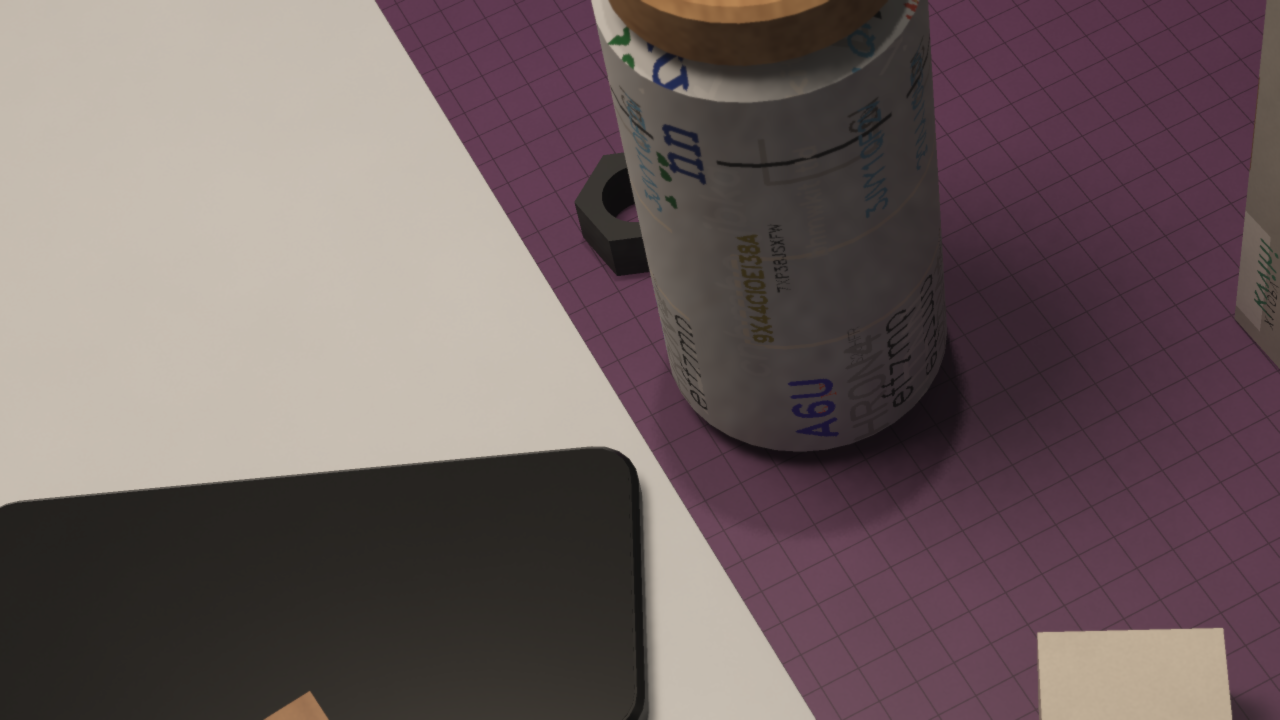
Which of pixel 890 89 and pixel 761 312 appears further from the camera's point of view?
pixel 761 312

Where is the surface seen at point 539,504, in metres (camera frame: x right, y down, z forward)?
(-0.022, 0.031, 0.537)

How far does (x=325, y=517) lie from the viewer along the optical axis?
543 millimetres

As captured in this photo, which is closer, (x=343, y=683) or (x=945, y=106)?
(x=343, y=683)

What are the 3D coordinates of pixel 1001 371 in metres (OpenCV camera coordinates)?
(0.080, 0.003, 0.550)

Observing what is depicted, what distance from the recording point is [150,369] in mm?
583

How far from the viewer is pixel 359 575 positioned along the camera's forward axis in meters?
0.533

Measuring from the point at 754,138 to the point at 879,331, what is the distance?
0.237 ft

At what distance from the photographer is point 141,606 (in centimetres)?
53.6

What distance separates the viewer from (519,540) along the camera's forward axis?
533 mm

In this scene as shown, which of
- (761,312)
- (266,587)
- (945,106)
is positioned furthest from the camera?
(945,106)

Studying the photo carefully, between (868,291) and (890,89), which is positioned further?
(868,291)

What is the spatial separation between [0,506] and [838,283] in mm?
199

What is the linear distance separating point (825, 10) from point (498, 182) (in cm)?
18.0

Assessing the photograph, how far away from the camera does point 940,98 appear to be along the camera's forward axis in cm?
59.7

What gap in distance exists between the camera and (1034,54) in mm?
601

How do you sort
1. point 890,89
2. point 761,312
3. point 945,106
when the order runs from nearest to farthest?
point 890,89 → point 761,312 → point 945,106

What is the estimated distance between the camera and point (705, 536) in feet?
1.757

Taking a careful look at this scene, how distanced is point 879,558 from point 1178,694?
7.8 centimetres

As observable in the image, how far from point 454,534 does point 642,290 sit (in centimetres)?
7.8

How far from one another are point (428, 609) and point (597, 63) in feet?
0.524

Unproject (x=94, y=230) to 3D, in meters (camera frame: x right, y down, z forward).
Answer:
(-0.133, -0.032, 0.610)

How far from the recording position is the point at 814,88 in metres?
0.445
